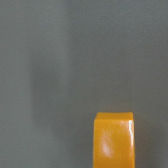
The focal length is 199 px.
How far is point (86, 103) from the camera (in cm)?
17.4
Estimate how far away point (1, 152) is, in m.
0.189
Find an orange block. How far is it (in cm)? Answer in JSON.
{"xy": [113, 152], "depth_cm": 14.9}
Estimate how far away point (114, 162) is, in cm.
14.7
